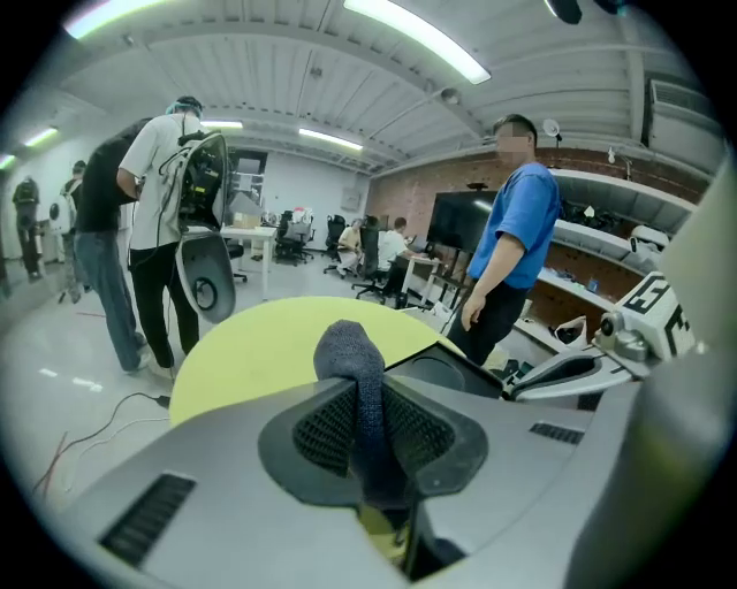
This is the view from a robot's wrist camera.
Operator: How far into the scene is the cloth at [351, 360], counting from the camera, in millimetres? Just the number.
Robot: 99
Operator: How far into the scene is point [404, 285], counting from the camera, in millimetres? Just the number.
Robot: 2535
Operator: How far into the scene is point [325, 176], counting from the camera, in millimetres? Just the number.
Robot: 4546
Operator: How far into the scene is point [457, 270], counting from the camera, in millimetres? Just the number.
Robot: 2384
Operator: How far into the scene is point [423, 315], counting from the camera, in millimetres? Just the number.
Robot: 1512
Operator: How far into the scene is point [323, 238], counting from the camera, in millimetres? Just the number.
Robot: 5181
